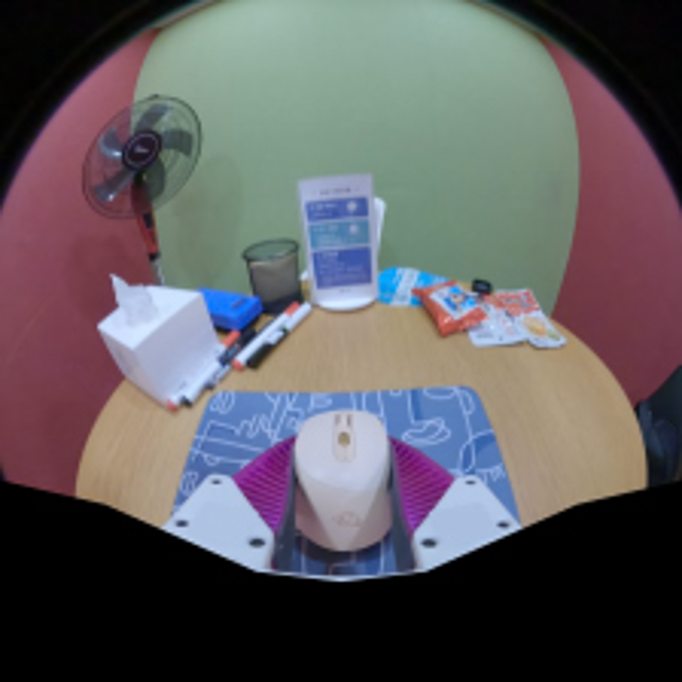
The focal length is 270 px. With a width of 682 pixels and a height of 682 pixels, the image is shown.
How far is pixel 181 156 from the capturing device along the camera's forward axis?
579 millimetres

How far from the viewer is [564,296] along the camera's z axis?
3.809ft

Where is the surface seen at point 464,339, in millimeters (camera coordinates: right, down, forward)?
(173, -1, 348)

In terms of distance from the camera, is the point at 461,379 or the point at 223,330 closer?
the point at 461,379

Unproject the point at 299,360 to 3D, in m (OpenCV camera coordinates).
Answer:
(-0.052, 0.026, 0.328)

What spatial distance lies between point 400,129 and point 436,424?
110.3cm

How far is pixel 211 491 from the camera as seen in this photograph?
0.080 m

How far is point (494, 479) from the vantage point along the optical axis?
184 mm

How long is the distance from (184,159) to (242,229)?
50.8cm

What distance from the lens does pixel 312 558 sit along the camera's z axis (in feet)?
0.477

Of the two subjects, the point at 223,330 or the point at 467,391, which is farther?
the point at 223,330

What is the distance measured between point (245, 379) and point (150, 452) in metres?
0.150

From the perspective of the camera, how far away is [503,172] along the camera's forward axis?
0.856 meters

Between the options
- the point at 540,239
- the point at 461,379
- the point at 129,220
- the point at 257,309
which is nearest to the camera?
the point at 461,379

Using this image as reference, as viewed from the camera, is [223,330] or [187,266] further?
[187,266]

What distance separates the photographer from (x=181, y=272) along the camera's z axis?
47.76 inches

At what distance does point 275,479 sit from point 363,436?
0.164ft

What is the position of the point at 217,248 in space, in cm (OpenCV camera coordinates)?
(-60.3, -44.8, 114.4)

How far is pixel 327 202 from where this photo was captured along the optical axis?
1.095ft

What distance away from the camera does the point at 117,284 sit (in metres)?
0.229

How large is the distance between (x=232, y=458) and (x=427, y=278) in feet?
1.485

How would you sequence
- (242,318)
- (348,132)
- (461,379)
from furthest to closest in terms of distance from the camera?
1. (348,132)
2. (242,318)
3. (461,379)

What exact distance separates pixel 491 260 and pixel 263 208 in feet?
3.677
